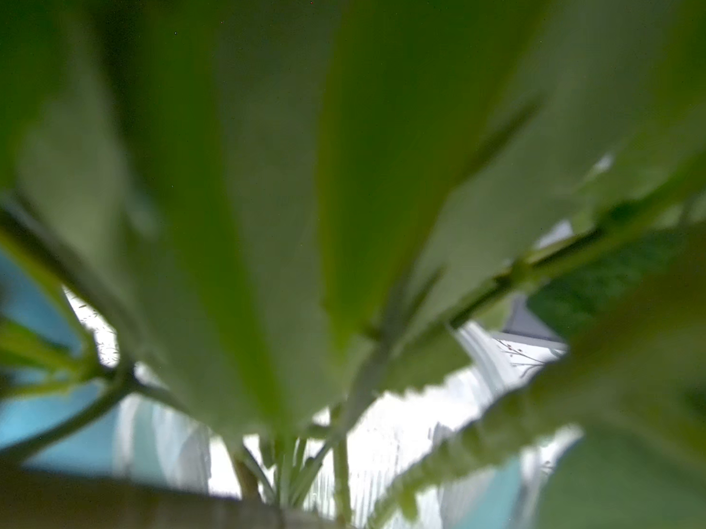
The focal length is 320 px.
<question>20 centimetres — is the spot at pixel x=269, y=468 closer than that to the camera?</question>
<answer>Yep.</answer>
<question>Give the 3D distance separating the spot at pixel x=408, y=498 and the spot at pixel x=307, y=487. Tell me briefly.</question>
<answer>About 5.3 centimetres.</answer>
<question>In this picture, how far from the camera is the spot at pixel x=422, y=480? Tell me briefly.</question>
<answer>I'd say 8.3 centimetres.</answer>
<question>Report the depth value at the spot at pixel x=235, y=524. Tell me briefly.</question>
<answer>8.0 centimetres, roughly.</answer>
